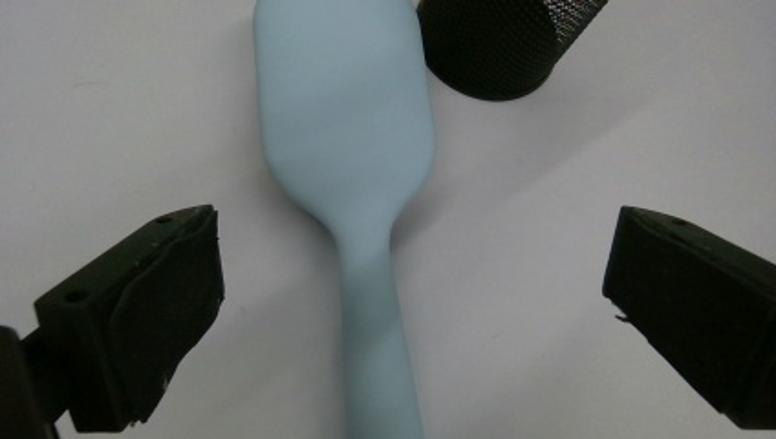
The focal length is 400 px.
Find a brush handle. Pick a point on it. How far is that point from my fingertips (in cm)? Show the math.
Where the fingertips would meet: pixel (421, 245), depth: about 11.4 cm
Brush handle: pixel (381, 399), depth: about 13.9 cm
Forward = object depth - fingertip depth = 13.9 - 11.4 = 2.5 cm
Right of the fingertips: about -1.2 cm
Down from the fingertips: about 5.6 cm
Distance = sqrt(forward^2 + right^2 + down^2) = sqrt(2.5^2 + (-1.2)^2 + 5.6^2) = 6.2 cm
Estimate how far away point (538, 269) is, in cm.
19.3
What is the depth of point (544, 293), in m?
0.19
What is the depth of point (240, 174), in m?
0.18
